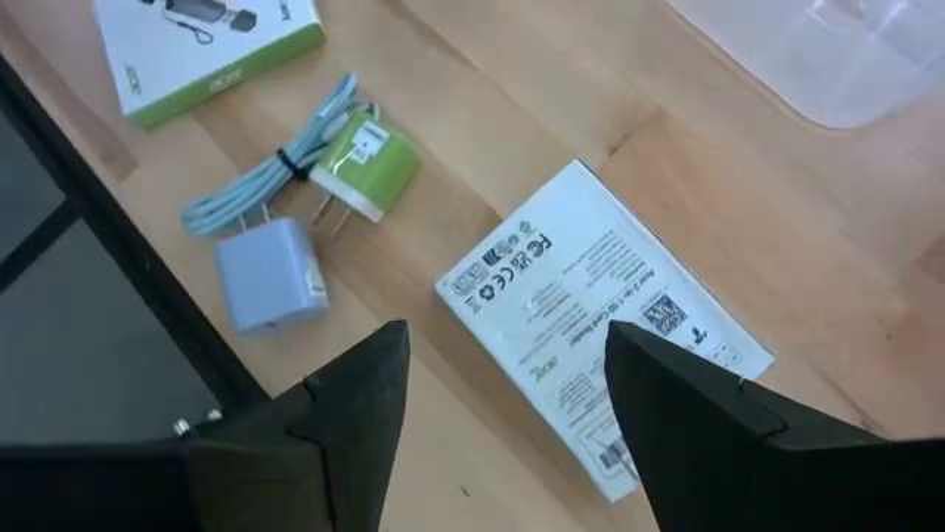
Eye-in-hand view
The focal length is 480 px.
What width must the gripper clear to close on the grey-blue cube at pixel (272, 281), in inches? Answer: 1.7 inches.
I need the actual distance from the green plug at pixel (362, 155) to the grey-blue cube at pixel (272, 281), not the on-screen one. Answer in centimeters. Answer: 6.8 centimeters.
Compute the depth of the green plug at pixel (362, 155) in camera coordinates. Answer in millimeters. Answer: 208 millimeters.
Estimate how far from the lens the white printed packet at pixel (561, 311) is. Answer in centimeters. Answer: 20.2 centimeters.
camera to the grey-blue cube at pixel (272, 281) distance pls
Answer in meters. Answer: 0.212 meters.
